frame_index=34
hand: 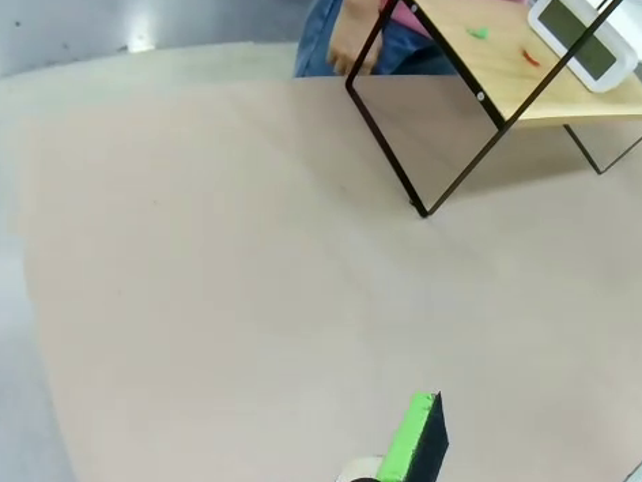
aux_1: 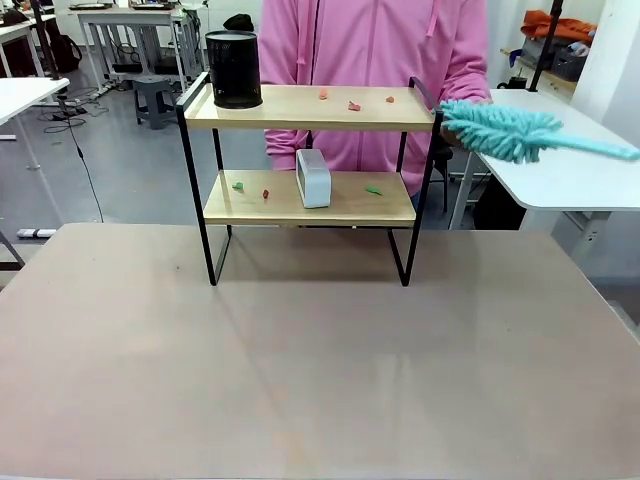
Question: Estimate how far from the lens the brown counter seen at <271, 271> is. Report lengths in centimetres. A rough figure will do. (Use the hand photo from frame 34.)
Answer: 48 centimeters

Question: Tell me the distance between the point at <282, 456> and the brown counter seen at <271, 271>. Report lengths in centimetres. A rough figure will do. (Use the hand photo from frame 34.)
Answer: 18 centimeters

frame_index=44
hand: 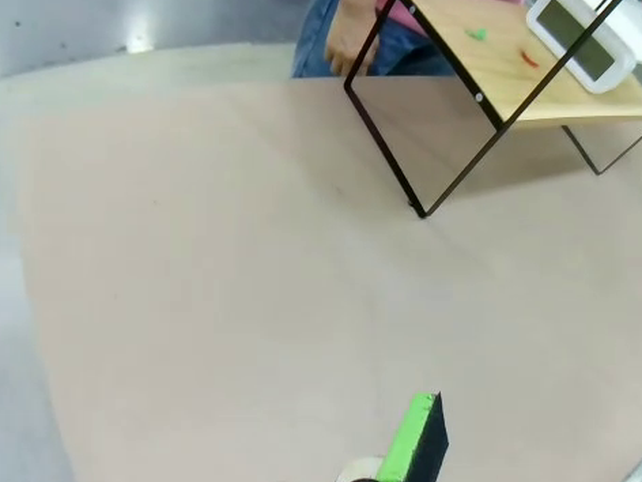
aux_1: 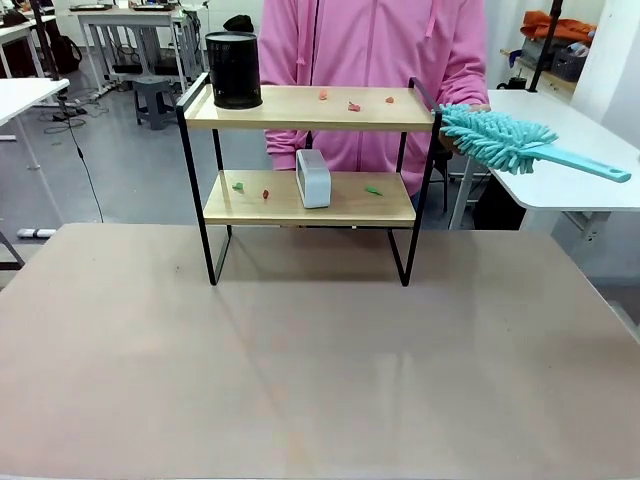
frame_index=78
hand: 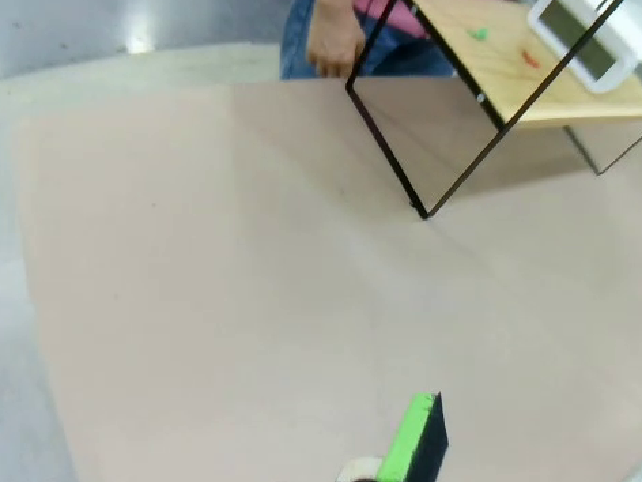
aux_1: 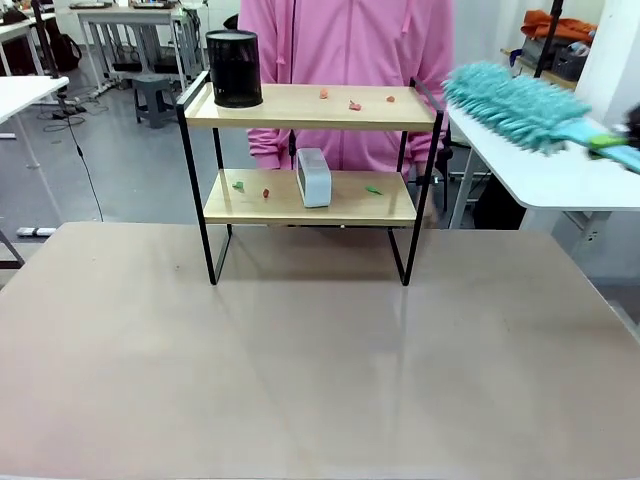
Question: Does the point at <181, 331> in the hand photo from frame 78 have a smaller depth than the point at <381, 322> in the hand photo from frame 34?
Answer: yes

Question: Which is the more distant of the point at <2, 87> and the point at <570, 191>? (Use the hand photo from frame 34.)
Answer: the point at <2, 87>

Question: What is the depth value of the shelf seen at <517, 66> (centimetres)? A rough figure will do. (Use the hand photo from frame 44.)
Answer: 44 centimeters

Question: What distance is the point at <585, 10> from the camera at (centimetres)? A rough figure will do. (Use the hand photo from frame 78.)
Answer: 43 centimeters

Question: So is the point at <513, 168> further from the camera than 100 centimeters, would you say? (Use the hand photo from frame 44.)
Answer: no

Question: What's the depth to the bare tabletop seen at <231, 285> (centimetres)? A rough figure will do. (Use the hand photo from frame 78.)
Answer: 45 centimeters

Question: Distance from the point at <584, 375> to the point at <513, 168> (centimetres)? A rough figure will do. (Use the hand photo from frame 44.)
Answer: 36 centimeters

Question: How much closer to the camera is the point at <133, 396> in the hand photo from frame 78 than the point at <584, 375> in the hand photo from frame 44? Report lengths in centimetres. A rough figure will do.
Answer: 23 centimeters

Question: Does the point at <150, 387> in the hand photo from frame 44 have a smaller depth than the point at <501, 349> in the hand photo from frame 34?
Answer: yes

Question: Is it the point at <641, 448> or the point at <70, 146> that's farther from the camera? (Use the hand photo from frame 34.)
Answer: the point at <641, 448>

